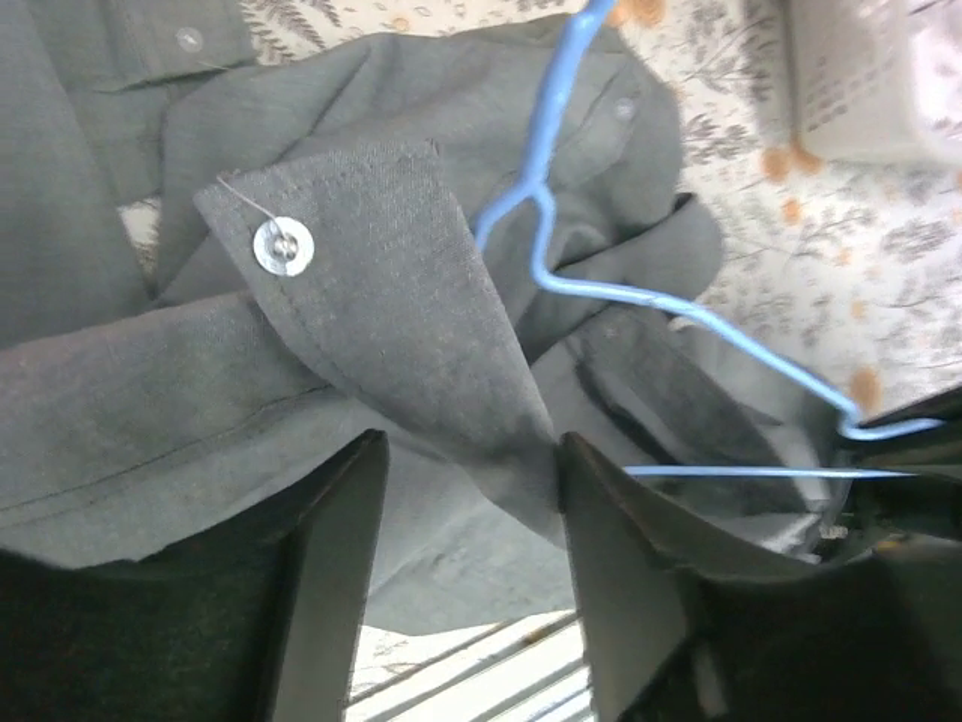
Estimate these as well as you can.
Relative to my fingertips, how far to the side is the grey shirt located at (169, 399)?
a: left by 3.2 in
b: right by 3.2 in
a
